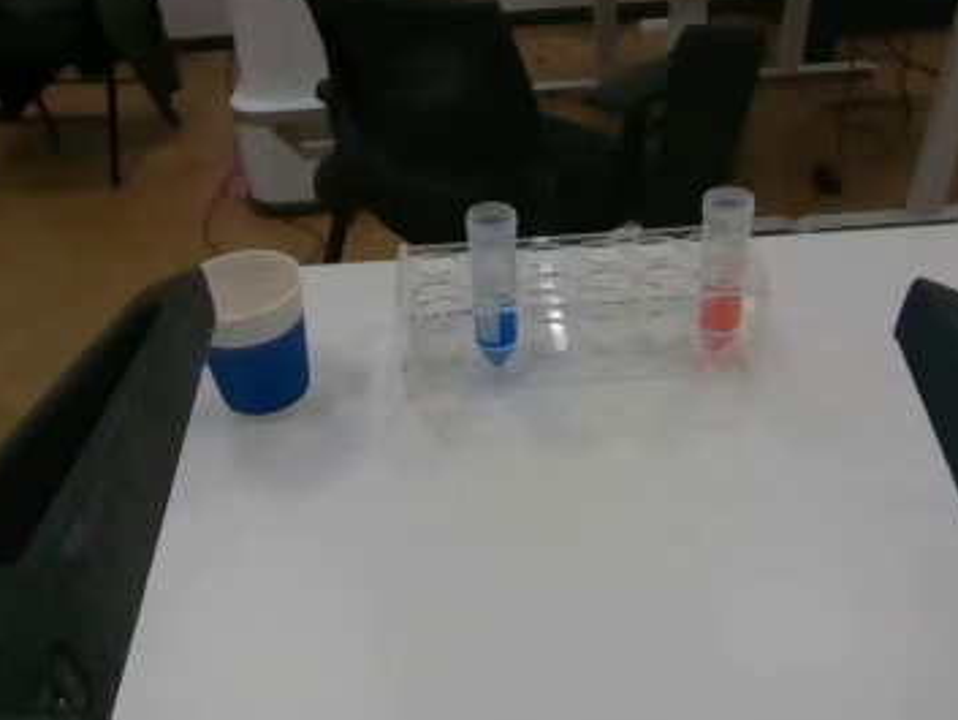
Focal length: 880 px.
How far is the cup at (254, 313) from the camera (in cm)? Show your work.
Actual size ≈ 10.4 cm
Opposite edges: (251, 250), (260, 413)
Apparent size = √((260 - 251)² + (413 - 250)²) = 163 px
Depth = focal length × actual size / apparent size = 880 × 10.4 / 163 = 56.1 cm
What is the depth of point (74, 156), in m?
2.623
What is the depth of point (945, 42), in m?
2.983
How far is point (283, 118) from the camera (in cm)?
212.7
